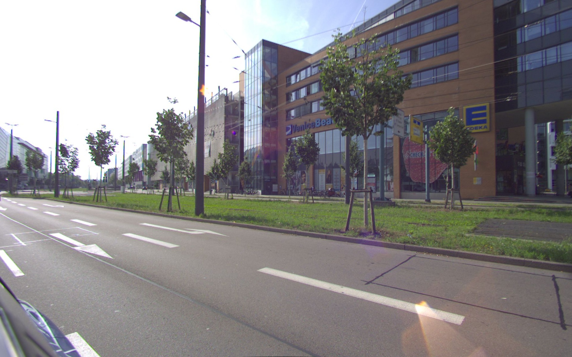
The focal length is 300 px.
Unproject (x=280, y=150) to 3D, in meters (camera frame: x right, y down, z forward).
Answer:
(-0.23, -5.19, 57.74)

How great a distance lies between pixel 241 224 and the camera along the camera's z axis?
1008 centimetres

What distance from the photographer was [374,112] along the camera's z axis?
8.49 m

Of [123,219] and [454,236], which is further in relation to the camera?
[123,219]

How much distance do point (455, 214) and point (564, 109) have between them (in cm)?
2843

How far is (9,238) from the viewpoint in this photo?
8.64 m

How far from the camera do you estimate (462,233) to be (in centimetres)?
871

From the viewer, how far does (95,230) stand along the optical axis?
996 cm

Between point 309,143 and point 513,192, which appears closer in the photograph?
point 309,143

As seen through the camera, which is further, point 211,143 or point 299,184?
point 211,143

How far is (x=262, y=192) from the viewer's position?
56698 mm

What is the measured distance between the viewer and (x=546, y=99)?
99.8 feet

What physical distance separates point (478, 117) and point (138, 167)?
2194 inches

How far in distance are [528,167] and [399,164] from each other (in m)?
13.0

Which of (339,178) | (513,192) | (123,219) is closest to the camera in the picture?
(123,219)

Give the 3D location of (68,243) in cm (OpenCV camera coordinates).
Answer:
(-552, 166, 770)

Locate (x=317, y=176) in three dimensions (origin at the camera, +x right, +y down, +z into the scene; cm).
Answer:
(601, -17, 4918)

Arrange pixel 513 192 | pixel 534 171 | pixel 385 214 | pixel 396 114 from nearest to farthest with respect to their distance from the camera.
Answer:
pixel 396 114
pixel 385 214
pixel 534 171
pixel 513 192

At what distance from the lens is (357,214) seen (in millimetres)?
16843

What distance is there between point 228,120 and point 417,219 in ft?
202

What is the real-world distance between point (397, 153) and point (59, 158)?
39161 millimetres

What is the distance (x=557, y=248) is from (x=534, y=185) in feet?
106

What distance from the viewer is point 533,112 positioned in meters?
31.9
